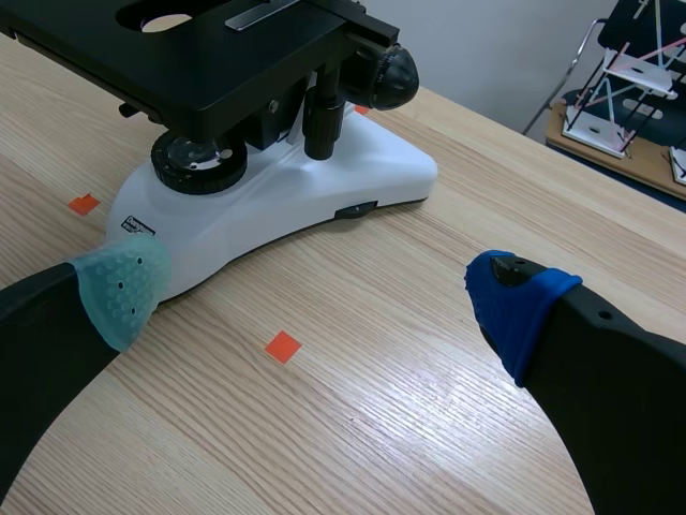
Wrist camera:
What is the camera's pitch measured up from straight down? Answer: ~36°
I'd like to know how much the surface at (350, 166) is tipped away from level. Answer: ~19°
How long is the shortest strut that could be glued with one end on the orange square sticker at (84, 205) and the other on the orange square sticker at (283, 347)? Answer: ~197 mm
